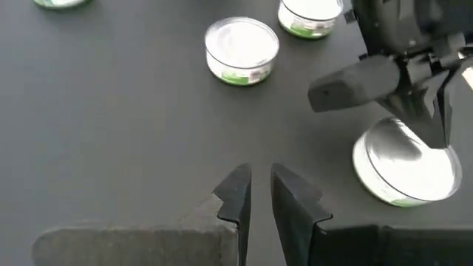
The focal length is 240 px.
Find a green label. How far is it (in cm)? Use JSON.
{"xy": [230, 77], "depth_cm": 27.7}
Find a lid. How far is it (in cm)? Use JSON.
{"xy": [242, 43], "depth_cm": 27.7}
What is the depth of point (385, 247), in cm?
3.5
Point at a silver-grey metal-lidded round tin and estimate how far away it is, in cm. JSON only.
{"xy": [409, 173], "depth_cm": 21.1}
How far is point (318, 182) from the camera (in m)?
0.24
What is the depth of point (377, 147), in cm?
22.6
